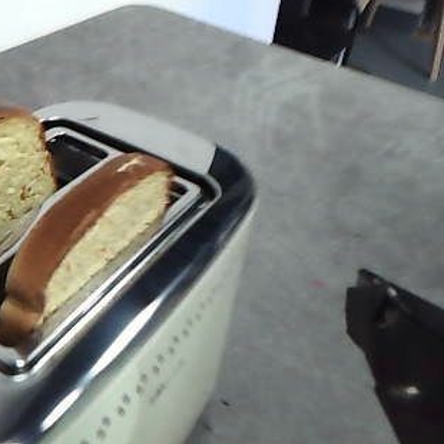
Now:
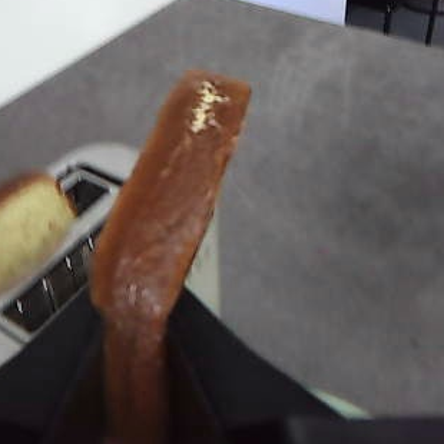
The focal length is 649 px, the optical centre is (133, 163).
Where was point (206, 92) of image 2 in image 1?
moved
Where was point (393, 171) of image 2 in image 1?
[381, 200]
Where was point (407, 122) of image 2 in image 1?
[386, 152]
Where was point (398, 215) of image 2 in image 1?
[398, 248]
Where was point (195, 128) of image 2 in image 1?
moved
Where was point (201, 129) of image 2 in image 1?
moved
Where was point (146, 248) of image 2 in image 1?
moved
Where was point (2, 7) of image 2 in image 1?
out of view
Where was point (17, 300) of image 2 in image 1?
out of view
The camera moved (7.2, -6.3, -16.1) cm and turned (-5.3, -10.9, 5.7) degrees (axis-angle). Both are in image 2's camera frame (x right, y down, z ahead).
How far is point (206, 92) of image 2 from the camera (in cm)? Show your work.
Match in image 1: it moved, so can't triangulate
Depth by eye ≈ 12.0 cm
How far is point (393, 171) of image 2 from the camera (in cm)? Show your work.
Match in image 1: (381, 200)
Lens distortion: small
Corrected for the turn = (381, 200) rotated by (5.3, 10.9, -5.7) degrees = (535, 107)
Parallax in x = 535 - 393 = 142 px
Pixels from centre = 535 - 133 = 402 px
Depth = (focal length × move right - pixels from centre × move ahead) / parallax = (649 × 7.2 - 402 × (-16.1)) / 142 = (4672.8 - (-6472.2)) / 142 = 11145 / 142 = 78.5 cm
